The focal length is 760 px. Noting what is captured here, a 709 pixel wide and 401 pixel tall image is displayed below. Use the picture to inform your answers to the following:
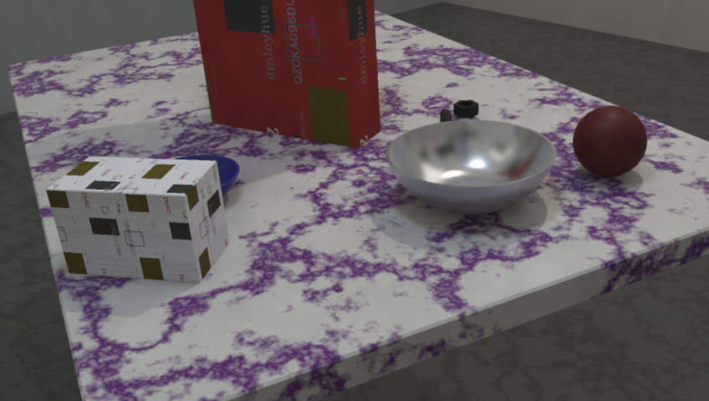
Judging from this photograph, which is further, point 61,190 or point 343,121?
point 343,121

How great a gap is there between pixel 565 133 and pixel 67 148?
1.887 feet

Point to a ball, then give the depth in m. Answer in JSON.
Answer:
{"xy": [609, 141], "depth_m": 0.694}

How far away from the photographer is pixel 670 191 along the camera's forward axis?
699 mm

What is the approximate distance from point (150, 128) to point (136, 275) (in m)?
0.357

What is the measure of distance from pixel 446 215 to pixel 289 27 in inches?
11.09

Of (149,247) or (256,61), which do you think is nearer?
(149,247)

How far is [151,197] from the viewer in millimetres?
582

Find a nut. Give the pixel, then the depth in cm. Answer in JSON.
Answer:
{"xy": [466, 109], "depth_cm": 89.2}

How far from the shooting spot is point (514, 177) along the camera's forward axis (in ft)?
2.373

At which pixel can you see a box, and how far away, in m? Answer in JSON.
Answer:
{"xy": [140, 218], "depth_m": 0.593}

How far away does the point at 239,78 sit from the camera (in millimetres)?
883

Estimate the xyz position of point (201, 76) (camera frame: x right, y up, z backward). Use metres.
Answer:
(-0.225, 0.183, -1.117)

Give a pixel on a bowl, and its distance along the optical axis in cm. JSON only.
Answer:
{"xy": [471, 164], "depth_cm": 75.3}

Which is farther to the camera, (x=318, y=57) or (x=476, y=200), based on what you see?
(x=318, y=57)

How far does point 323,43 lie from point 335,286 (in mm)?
312

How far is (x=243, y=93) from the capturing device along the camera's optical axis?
0.889 metres

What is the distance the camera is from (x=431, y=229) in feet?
2.182

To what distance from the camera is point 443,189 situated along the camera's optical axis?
0.634 metres

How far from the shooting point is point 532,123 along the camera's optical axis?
2.855 feet

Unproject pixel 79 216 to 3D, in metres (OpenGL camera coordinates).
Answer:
(-0.220, -0.013, -0.607)
